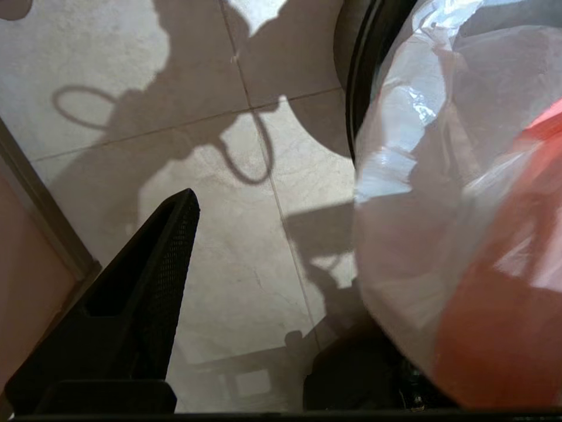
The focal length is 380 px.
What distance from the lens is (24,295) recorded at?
50.9cm

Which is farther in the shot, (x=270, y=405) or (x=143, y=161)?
(x=270, y=405)

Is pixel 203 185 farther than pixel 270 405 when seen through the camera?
No

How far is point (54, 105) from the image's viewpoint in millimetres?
509

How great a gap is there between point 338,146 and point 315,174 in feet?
0.170

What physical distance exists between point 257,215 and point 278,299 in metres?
0.175

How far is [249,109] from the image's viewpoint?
51.0 centimetres

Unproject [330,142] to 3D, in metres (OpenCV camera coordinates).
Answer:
(0.070, -0.095, 0.532)

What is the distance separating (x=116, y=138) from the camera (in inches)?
20.87

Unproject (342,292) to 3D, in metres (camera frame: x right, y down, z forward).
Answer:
(0.109, 0.145, 0.672)

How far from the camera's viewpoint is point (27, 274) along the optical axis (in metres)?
0.522

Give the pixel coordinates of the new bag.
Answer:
(511, 251)

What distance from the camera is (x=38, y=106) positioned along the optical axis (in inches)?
20.08

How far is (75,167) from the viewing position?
0.553 meters

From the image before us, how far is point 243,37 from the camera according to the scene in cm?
46.5

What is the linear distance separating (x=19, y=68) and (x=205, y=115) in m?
0.223

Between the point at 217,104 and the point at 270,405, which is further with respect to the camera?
the point at 270,405

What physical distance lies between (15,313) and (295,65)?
1.516ft
